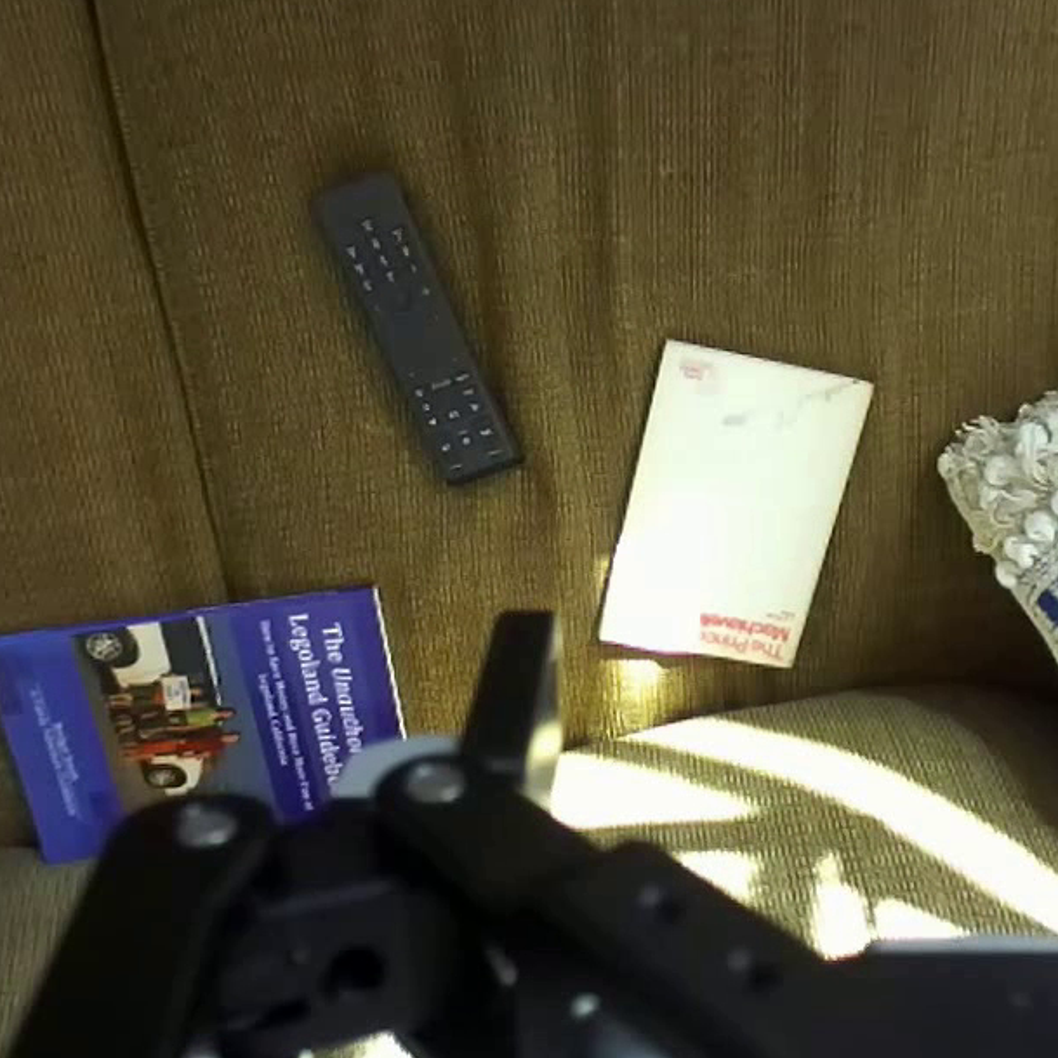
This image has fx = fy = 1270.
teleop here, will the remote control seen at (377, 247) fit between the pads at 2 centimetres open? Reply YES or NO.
NO
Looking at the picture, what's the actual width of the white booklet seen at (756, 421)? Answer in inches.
4.8 inches
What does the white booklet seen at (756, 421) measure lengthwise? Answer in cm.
18.6 centimetres
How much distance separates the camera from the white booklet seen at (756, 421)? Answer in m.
0.740 metres
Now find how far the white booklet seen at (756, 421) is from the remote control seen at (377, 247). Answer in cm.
23.3 centimetres
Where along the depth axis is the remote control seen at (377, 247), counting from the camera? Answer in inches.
26.5 inches
